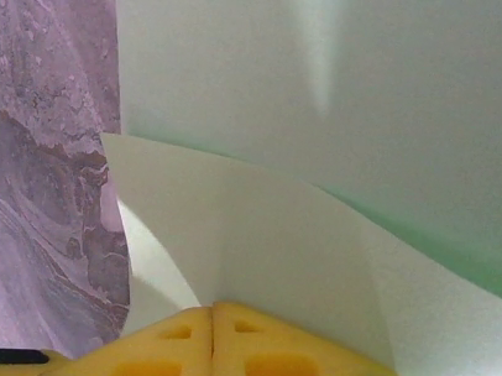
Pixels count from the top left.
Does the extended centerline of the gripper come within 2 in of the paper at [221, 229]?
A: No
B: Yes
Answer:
B: Yes
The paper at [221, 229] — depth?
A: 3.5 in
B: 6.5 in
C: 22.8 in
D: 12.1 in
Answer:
A: 3.5 in
